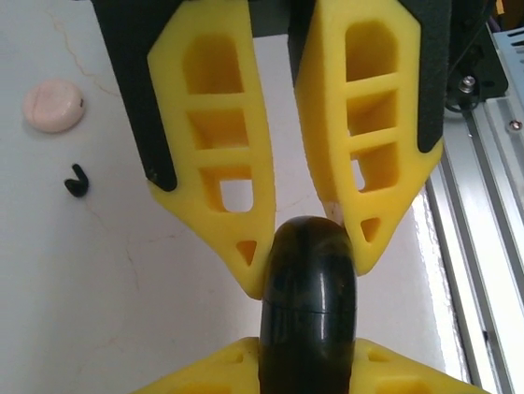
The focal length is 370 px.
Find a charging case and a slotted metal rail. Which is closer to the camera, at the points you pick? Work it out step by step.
Charging case: pixel (308, 328), depth ≈ 7.0 cm
Slotted metal rail: pixel (523, 233), depth ≈ 26.0 cm
Comparison: 7.0 < 26.0
Closer to the camera: charging case
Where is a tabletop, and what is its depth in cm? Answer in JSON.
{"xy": [140, 309], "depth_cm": 25.6}
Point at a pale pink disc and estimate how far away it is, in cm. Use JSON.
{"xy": [54, 105], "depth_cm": 30.4}
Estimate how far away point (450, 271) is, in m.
0.253
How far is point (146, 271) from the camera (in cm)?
26.6
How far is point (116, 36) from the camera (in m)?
0.064
